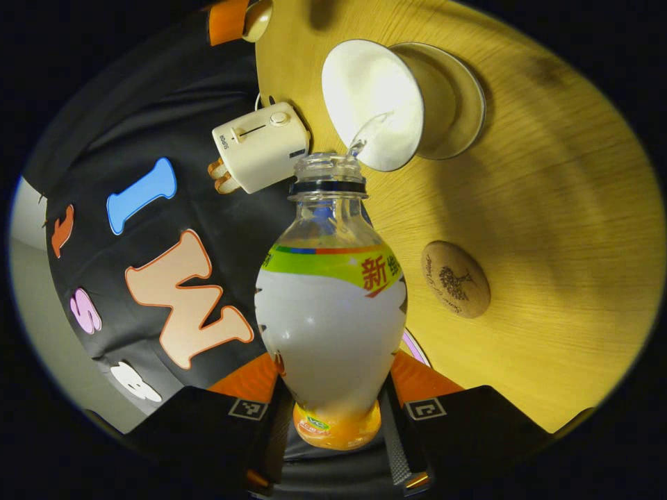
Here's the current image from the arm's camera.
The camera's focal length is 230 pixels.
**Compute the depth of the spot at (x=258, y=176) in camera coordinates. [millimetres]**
462

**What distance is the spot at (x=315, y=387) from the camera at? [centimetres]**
7.7

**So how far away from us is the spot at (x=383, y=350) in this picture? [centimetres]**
7.6

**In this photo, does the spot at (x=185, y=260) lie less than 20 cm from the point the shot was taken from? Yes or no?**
No

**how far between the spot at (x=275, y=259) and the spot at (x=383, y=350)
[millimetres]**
57

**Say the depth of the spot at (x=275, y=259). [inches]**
3.2

